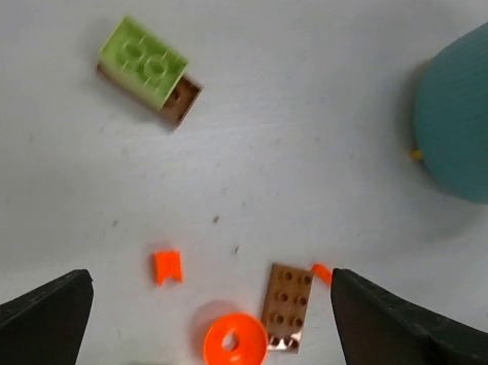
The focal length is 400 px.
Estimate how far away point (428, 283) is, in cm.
35.8
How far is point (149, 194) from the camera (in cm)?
27.7
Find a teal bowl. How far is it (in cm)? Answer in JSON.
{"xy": [464, 135], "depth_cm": 28.4}
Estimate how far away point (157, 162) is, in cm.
27.9
